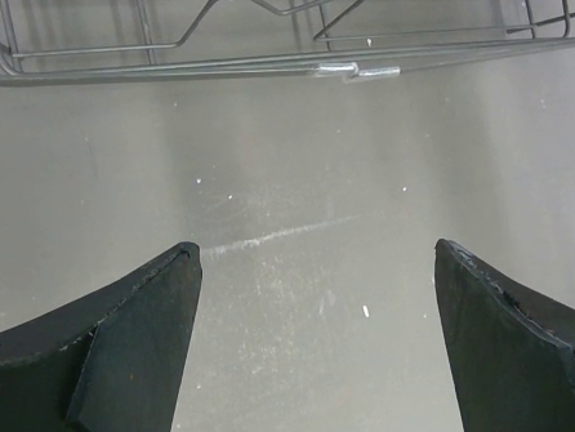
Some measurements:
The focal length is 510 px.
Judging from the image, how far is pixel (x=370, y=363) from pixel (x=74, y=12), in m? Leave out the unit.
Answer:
0.279
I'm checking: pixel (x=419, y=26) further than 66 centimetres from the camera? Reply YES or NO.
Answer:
NO.
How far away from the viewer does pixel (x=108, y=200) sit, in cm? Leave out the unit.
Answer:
27.3
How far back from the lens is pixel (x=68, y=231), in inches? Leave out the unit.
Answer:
10.4
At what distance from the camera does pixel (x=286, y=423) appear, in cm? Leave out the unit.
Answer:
31.8
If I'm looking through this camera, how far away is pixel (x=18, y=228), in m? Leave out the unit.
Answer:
0.255
